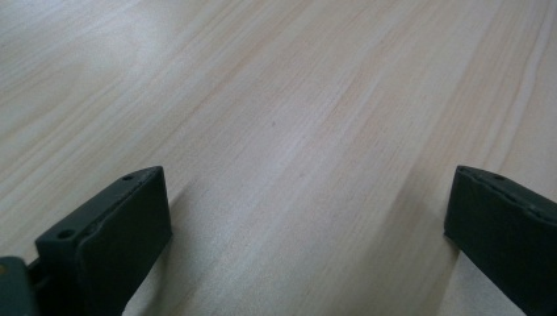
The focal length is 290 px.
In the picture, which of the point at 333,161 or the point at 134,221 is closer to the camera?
the point at 134,221

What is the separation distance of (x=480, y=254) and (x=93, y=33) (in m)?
0.18

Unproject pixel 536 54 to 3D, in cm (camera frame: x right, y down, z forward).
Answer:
(12.1, -4.9, 13.3)

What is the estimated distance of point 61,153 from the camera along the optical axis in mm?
110

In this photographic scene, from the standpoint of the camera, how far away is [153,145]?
11.2 cm

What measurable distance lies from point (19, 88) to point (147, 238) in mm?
106

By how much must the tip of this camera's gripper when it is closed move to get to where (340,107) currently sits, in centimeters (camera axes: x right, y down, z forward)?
(1.7, -2.9, 0.6)

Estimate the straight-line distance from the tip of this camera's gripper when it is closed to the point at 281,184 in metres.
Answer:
0.01

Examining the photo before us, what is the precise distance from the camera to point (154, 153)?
0.361 ft

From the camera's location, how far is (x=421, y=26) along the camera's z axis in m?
0.14

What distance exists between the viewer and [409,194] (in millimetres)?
103

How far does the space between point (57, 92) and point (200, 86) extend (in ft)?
0.20

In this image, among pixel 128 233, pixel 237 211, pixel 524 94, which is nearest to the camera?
pixel 128 233

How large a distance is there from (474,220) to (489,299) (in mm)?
33

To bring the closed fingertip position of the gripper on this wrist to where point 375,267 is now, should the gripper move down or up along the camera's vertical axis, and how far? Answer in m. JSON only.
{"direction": "down", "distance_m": 0.028}

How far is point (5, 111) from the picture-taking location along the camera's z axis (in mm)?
119

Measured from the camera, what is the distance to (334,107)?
0.393 ft

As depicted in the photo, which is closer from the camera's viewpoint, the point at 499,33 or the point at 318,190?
the point at 318,190

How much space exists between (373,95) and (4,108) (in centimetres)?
15.6

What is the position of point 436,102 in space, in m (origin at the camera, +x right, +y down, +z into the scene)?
(0.068, -0.024, 0.121)

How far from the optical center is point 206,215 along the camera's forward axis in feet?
0.33

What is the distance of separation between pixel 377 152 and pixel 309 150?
0.03 meters

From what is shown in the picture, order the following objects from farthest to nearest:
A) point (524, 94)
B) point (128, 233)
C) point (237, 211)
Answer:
point (524, 94) > point (237, 211) > point (128, 233)

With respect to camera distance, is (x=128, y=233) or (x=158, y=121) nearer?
(x=128, y=233)

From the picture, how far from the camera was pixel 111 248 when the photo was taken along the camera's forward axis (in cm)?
6.2

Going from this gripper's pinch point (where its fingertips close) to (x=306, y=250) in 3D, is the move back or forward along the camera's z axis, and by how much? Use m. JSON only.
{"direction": "back", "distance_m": 0.020}

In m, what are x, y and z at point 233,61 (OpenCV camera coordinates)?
(-0.021, -0.045, 0.132)
